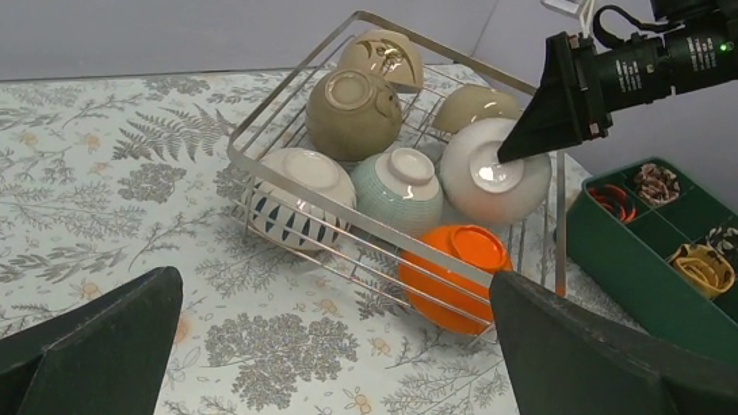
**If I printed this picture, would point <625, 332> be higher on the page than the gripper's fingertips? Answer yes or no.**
No.

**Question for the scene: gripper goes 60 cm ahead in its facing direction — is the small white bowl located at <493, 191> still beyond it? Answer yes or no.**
No.

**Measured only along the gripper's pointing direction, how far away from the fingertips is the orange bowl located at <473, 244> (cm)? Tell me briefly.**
21.1 cm along the approach axis.

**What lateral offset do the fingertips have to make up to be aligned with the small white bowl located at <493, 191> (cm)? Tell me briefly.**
From here, 15.6 cm to the right.

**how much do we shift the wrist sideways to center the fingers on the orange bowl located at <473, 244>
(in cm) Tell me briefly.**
12.2 cm to the right.

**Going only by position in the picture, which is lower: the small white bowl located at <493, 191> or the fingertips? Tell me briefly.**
In the picture, the fingertips appear lower than the small white bowl located at <493, 191>.

